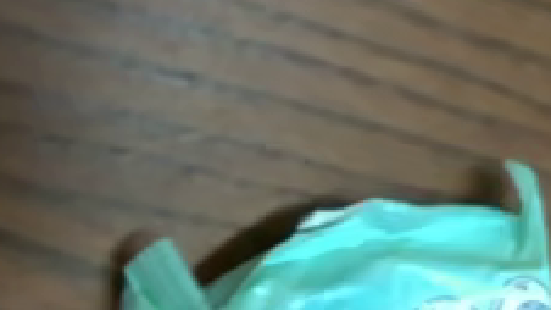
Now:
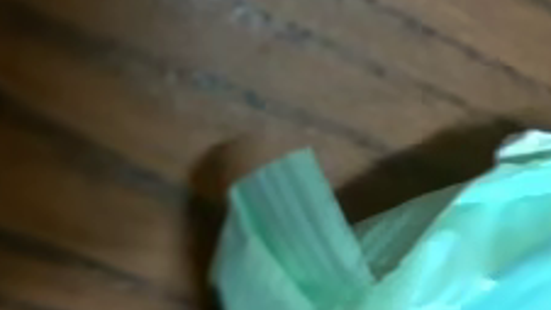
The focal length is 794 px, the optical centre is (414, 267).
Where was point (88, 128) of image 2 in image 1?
[64, 247]
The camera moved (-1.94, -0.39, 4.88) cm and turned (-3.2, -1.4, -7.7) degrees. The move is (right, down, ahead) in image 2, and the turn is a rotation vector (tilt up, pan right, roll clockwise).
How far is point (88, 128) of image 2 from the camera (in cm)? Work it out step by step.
Match in image 1: (64, 247)
Lens distortion: small
With the camera's turn undone = (64, 247) rotated by (3.2, 1.4, 7.7) degrees = (94, 158)
Parallax in y = 158 - 128 = 30 px
Pixels from centre = 158 - 267 = -109 px
Depth = (focal length * move down - pixels from centre * move ahead) / parallax = (794 * (-0.39) - (-109) * 4.88) / 30 = (-309.66 - (-531.92)) / 30 = 222.26 / 30 = 7.4 cm
